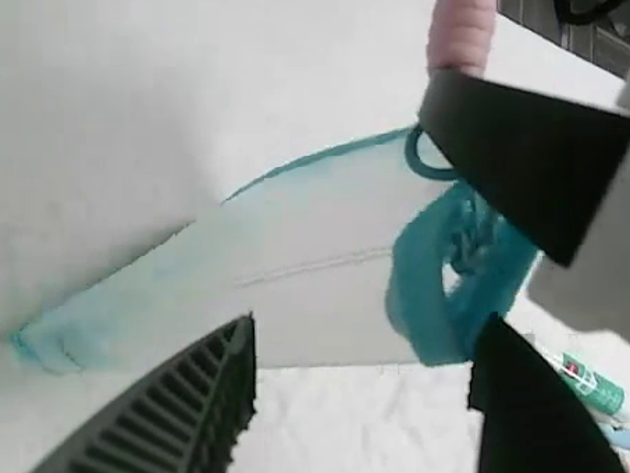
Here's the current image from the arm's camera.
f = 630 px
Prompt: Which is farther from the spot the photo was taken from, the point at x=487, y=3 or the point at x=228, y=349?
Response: point at x=487, y=3

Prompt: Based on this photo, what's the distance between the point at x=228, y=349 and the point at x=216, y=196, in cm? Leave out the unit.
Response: 22.7

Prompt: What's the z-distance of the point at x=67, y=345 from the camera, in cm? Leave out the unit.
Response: 26.2

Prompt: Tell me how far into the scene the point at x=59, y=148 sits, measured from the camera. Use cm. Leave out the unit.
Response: 31.7

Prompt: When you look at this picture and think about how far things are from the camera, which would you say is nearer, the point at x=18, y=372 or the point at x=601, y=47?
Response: point at x=18, y=372

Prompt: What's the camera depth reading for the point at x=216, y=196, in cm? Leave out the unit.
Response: 33.8

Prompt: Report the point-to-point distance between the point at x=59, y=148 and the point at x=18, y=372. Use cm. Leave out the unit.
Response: 11.2

